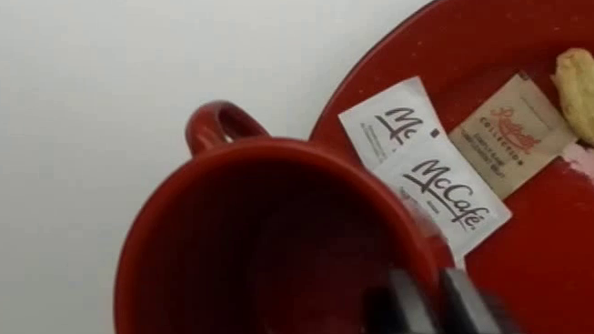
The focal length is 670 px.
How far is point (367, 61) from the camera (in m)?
0.311
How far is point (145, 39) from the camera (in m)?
0.351
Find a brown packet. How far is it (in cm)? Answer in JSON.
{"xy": [508, 138], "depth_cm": 32.1}
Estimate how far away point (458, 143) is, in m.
0.326
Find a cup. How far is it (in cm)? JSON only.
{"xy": [270, 232], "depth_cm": 24.5}
